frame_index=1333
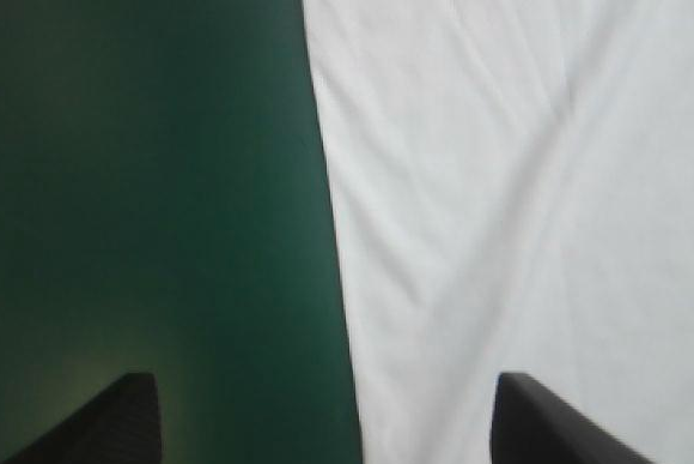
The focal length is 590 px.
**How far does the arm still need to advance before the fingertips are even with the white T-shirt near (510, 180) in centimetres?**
20.0 centimeters

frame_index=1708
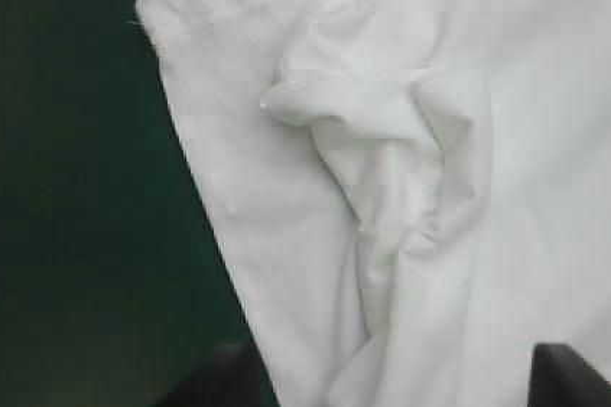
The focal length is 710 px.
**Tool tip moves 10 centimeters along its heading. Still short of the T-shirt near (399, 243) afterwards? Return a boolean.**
true

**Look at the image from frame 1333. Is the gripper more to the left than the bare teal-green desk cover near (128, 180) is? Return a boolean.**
false

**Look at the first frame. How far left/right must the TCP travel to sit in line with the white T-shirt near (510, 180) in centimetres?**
right 9.6 centimeters

